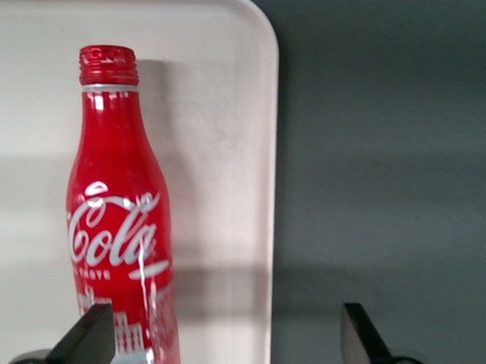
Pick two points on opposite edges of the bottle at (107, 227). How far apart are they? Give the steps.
Real size ~ 4.8 cm
Edge pixels: (67, 230), (169, 223)
Size in pixels = sqrt((169 - 67)**2 + (230 - 223)**2) = 102 px
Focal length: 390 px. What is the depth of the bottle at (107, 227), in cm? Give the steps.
Depth = focal length * real size / size in pixels = 390 * 4.8 / 102 = 18.4 cm
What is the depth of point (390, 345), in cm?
24.5
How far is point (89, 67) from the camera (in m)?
0.17
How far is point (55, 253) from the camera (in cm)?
23.3
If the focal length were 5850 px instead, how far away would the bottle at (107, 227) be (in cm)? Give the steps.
Depth = focal length * real size / size in pixels = 5850 * 4.8 / 102 = 275.3 cm
